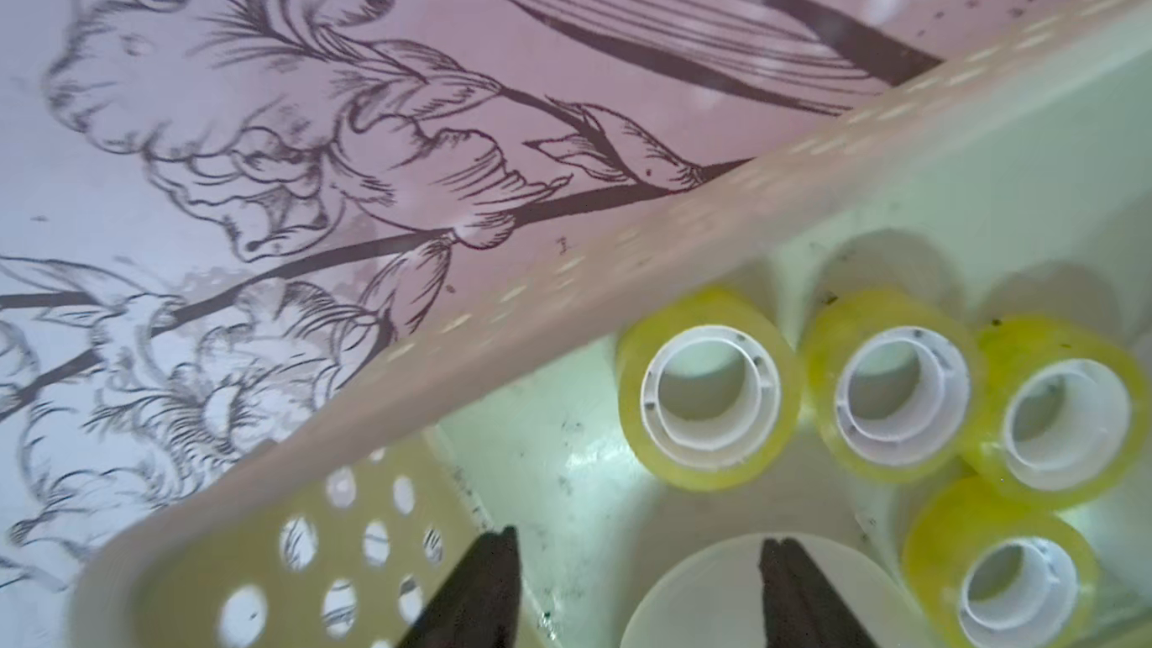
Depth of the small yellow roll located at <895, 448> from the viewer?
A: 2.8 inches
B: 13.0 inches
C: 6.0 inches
C
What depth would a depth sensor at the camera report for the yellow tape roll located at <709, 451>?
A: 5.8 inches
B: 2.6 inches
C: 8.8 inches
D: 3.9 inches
A
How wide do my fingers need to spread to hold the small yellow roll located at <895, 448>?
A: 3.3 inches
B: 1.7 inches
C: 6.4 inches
B
